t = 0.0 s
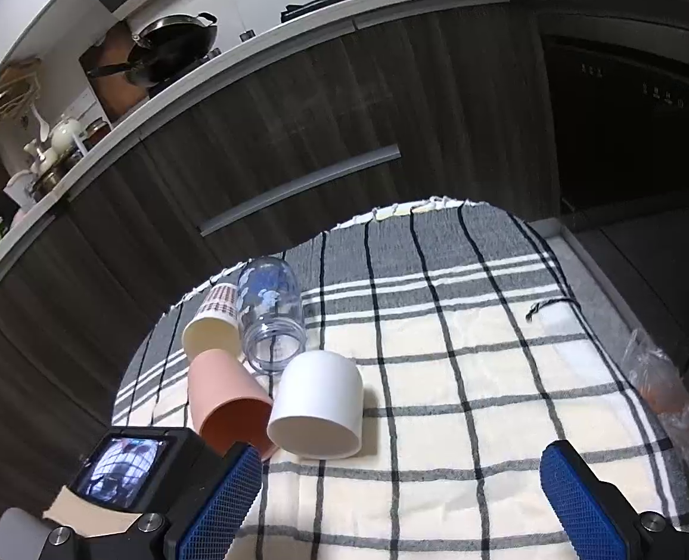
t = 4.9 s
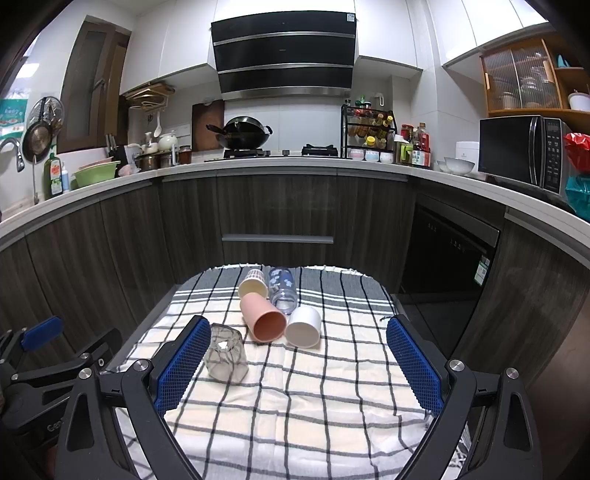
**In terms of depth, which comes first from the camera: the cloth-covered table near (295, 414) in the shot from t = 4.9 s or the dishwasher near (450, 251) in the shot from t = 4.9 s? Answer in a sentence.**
Weighing the cloth-covered table near (295, 414) in the shot from t = 4.9 s against the dishwasher near (450, 251) in the shot from t = 4.9 s for camera distance, the nearer is the cloth-covered table.

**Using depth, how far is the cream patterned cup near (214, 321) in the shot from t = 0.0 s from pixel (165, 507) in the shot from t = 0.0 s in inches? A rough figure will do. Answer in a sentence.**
From the cream patterned cup near (214, 321) in the shot from t = 0.0 s to pixel (165, 507) in the shot from t = 0.0 s it is 10 inches.

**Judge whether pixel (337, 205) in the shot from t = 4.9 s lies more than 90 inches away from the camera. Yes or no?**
No.

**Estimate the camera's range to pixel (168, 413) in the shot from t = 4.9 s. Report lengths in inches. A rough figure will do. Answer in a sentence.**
Along the camera's viewing axis, pixel (168, 413) in the shot from t = 4.9 s is 10 inches out.

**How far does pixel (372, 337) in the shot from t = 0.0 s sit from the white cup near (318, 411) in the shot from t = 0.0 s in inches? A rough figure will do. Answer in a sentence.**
A straight line from the white cup near (318, 411) in the shot from t = 0.0 s to pixel (372, 337) in the shot from t = 0.0 s would be 5 inches long.

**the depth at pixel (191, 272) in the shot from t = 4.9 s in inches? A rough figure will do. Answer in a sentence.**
Pixel (191, 272) in the shot from t = 4.9 s has a depth from the camera of 49 inches.

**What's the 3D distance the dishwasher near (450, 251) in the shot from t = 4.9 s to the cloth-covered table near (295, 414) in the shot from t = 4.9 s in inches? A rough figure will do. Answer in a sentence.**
The straight-line distance between the dishwasher near (450, 251) in the shot from t = 4.9 s and the cloth-covered table near (295, 414) in the shot from t = 4.9 s is 28 inches.

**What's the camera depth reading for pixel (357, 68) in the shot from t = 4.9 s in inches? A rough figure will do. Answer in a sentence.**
Pixel (357, 68) in the shot from t = 4.9 s sits 42 inches from the camera.

